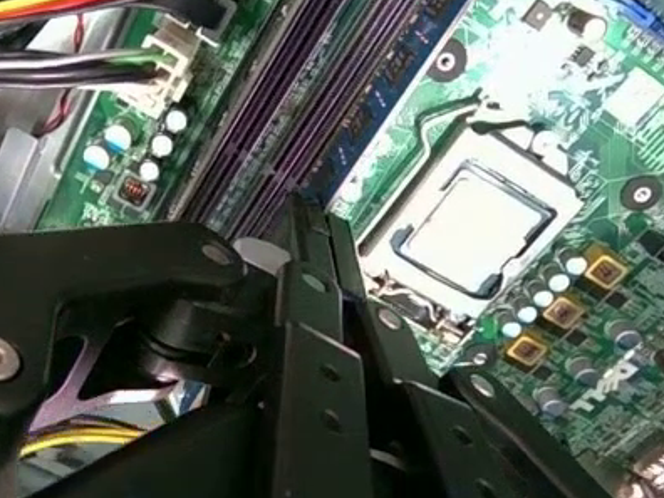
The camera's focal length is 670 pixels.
From the camera's viewpoint, the closer of the surface at (146, 175) and the surface at (329, 426) is the surface at (329, 426).
From the viewpoint of this photo, the surface at (113, 176) is 8 inches away.
Checking the surface at (477, 468) against the surface at (272, 118), the farther from the camera turns out to be the surface at (272, 118).
